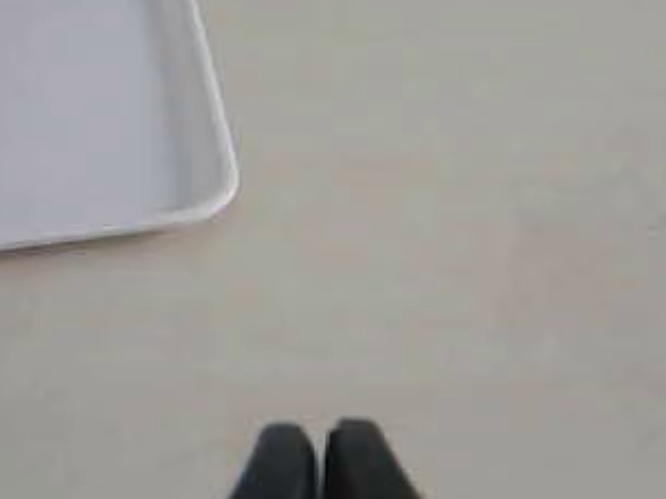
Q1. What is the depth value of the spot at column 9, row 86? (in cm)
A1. 53.2 centimeters from the camera.

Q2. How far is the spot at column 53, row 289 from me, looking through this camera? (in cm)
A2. The spot at column 53, row 289 sits about 41.4 centimeters away.

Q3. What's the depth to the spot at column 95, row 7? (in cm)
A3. I'd estimate 60.5 centimeters.

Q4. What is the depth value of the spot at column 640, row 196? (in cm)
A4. Roughly 46.5 centimeters from the viewpoint.

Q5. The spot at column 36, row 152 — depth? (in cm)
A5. Roughly 48.4 centimeters from the viewpoint.

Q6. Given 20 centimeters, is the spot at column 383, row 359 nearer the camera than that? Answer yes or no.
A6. no

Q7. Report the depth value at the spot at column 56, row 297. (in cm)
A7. Its depth is about 41.0 centimeters.

